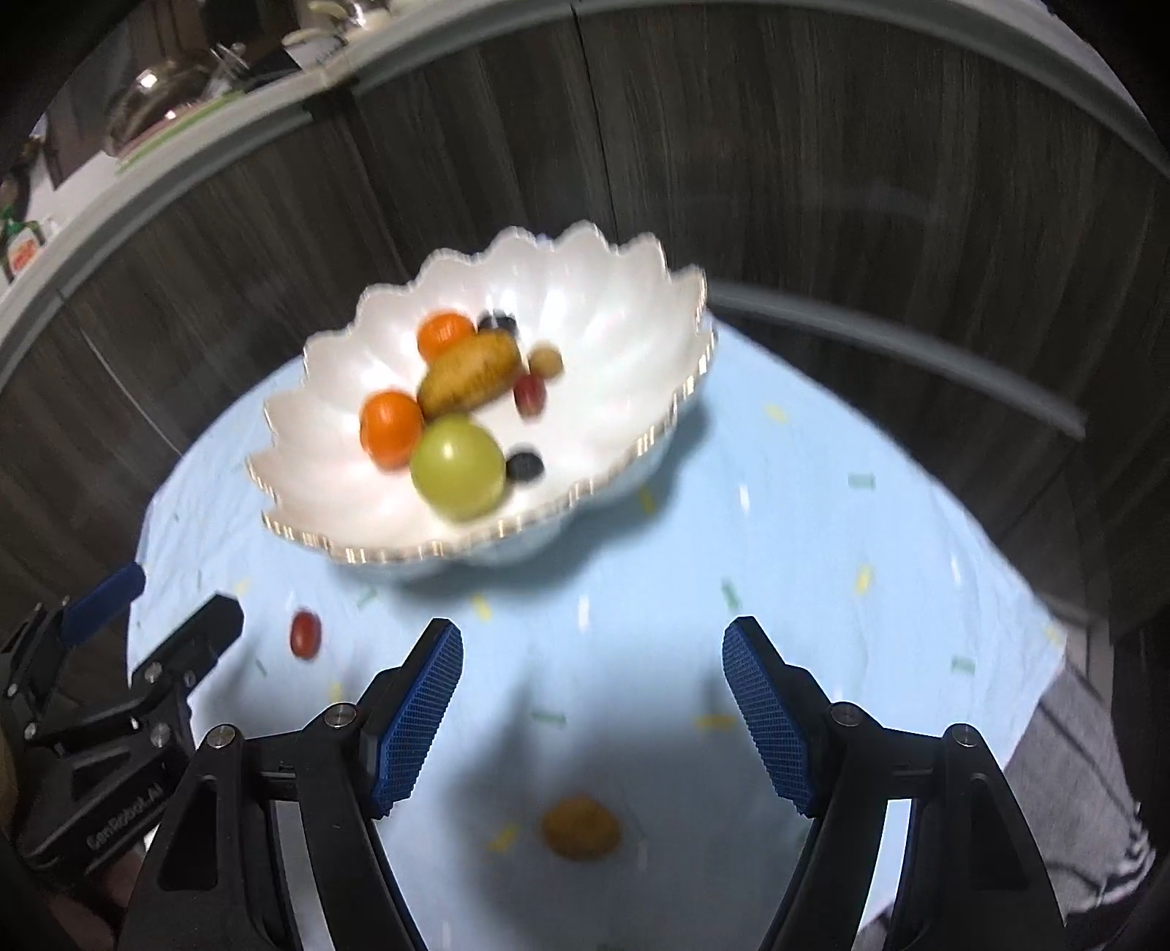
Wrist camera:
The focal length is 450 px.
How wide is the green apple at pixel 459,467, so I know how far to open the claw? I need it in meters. Best guess: 0.046 m.
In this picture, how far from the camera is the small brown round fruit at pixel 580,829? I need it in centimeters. Maybe 13.0 cm.
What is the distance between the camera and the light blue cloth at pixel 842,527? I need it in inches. About 7.8 in from the camera.
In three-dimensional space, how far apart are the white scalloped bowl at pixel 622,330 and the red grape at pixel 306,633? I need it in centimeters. Roughly 27.0 cm in a straight line.
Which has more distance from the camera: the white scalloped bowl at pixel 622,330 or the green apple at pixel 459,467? I think the white scalloped bowl.
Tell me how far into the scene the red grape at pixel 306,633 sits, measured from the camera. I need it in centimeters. It's roughly 20.6 cm from the lens.
